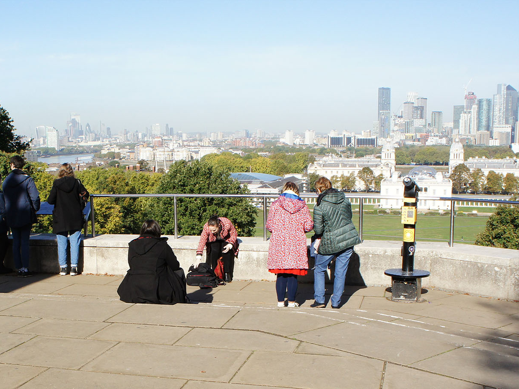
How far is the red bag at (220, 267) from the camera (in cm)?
828.1
